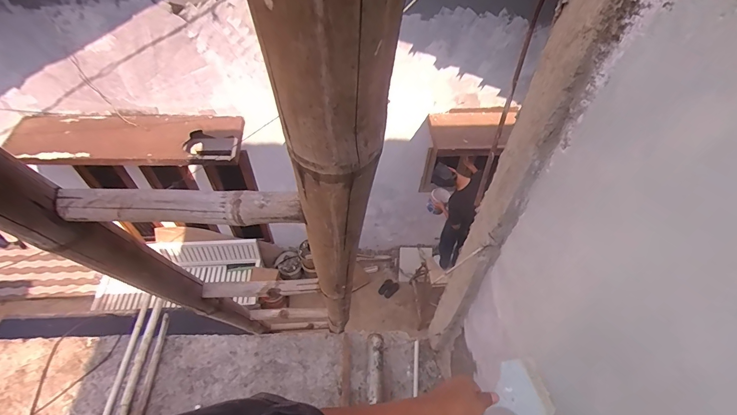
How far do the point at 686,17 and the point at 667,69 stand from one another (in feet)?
0.165

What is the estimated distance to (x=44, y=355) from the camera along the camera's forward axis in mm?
1489

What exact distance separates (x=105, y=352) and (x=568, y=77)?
1866 mm

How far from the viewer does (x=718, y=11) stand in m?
0.342

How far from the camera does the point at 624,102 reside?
1.530 feet

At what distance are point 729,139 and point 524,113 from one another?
13.25 inches

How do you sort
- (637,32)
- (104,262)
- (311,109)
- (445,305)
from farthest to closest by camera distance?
1. (445,305)
2. (104,262)
3. (637,32)
4. (311,109)

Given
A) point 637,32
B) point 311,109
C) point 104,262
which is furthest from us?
point 104,262

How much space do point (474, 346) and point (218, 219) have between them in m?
0.932

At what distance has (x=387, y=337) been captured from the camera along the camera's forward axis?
5.175ft

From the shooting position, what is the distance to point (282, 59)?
0.523ft

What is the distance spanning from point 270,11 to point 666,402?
55.6cm

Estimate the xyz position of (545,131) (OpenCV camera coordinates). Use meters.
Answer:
(0.291, -0.125, 0.601)

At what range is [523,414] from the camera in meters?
0.595

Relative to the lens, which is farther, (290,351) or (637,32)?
(290,351)

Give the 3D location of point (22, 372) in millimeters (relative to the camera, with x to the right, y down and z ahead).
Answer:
(-1379, 658, 1460)

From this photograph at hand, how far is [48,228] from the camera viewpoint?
38.2cm

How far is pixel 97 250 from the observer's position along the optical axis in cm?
45.6

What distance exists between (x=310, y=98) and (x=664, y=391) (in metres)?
0.510

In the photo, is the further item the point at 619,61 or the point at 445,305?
the point at 445,305

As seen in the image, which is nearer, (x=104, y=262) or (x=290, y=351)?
(x=104, y=262)

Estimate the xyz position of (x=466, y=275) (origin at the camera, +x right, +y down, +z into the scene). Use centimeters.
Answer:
(27.2, 19.0, 102.0)

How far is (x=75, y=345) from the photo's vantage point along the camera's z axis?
150.8cm
